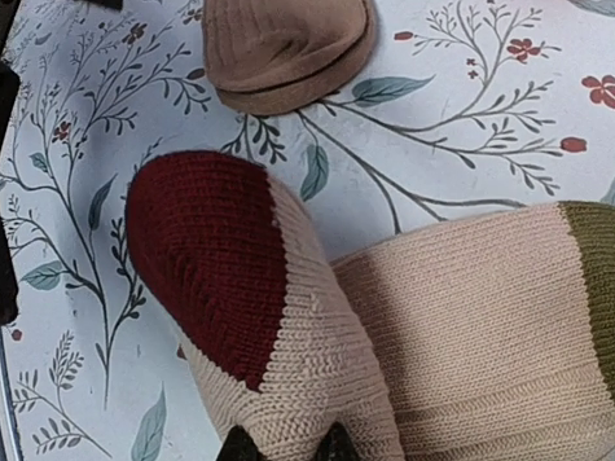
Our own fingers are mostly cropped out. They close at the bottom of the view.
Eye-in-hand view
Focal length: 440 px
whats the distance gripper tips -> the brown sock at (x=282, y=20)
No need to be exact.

Around 17 centimeters, I'd say.

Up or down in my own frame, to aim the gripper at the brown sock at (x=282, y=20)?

You'd move up.

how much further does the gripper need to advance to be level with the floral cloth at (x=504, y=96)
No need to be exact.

8 centimeters more.

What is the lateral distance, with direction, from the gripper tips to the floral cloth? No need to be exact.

Approximately 8 centimeters right.

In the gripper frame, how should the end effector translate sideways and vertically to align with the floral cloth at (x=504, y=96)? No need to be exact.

Move 8 centimeters right and 7 centimeters up.

